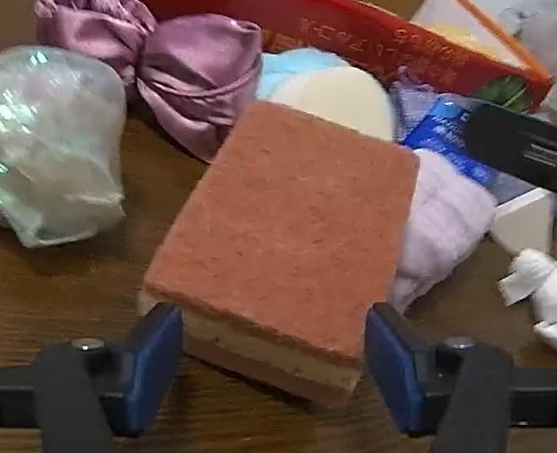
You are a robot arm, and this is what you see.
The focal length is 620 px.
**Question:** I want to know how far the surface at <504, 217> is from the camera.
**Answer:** 344 millimetres.

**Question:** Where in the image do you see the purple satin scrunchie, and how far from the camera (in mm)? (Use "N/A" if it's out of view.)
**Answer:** <165, 52>, 264 millimetres

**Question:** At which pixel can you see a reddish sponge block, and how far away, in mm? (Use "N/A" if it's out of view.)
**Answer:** <293, 234>, 192 millimetres

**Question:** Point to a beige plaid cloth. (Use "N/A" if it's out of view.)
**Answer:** N/A

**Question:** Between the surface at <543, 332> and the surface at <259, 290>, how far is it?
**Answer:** 176 millimetres.

